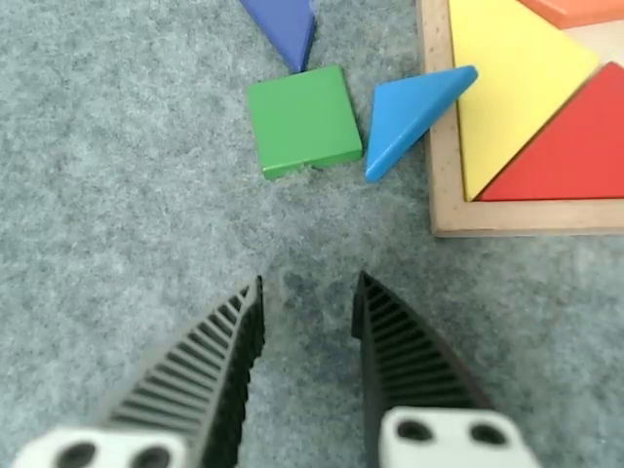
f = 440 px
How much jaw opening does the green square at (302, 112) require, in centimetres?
3.5 cm
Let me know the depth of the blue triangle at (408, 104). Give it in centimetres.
14.9 cm
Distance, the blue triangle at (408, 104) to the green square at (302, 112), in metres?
0.036 m
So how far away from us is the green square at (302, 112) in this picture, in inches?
6.1 in
